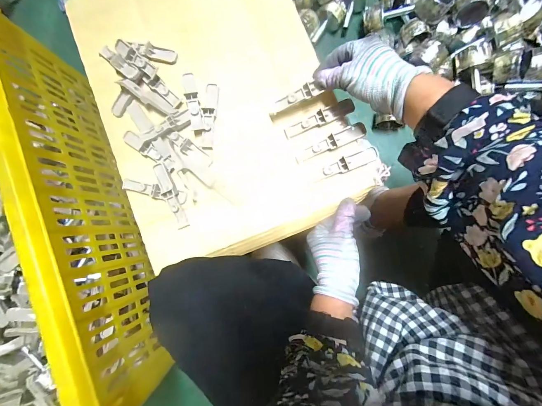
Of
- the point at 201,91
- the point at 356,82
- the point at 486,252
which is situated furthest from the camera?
the point at 201,91

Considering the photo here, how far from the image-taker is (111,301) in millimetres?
429

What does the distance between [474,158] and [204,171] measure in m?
0.317

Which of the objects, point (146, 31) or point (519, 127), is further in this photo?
point (146, 31)

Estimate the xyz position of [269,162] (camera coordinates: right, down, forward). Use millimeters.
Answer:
(-3, -60, 394)

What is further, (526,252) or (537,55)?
(537,55)

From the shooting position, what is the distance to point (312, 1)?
63.7 cm

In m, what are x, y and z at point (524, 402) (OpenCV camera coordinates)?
(0.228, 0.180, 0.246)

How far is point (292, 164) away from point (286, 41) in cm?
18.1

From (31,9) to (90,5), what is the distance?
1.959 ft

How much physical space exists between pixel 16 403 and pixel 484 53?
118.5 cm

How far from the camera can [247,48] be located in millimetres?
408

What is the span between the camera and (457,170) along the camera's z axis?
261mm

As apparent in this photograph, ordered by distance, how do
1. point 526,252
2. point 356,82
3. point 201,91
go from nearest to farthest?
point 526,252
point 356,82
point 201,91

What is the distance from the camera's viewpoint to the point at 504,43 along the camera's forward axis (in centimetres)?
52.1

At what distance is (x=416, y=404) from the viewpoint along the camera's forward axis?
26.8cm

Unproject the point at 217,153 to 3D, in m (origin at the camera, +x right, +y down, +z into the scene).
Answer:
(-0.079, -0.074, 0.400)

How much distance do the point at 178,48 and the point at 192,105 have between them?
0.106 meters

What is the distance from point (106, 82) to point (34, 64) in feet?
0.607

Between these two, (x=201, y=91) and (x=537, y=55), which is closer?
(x=201, y=91)

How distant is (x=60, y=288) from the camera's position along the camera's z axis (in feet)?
1.066

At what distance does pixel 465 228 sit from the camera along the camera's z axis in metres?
0.280

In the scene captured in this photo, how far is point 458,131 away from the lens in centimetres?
24.0
